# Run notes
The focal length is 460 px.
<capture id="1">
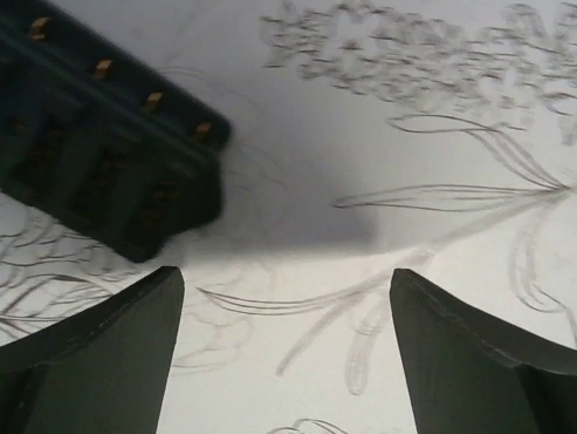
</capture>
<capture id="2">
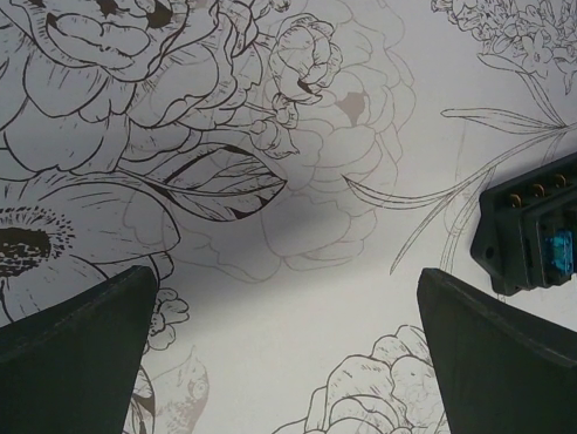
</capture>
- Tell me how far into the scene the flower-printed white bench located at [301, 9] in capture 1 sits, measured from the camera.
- I'd say 0.133 metres.
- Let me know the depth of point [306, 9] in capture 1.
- Somewhere near 0.133 metres.
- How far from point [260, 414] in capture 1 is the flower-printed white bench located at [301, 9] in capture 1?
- roughly 0.151 metres
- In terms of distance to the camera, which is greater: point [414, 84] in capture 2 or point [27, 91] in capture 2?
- The farther one is point [414, 84] in capture 2.
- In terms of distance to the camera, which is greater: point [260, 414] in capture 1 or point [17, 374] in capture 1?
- Point [260, 414] in capture 1, by depth.
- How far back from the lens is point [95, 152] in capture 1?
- Roughly 0.116 metres from the viewpoint.
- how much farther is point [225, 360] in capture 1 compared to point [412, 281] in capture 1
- That's about 0.047 metres.
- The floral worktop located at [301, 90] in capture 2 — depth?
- The depth is 0.170 metres.
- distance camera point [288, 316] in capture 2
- 0.179 metres.
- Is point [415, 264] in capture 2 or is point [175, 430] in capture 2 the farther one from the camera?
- It's point [415, 264] in capture 2.
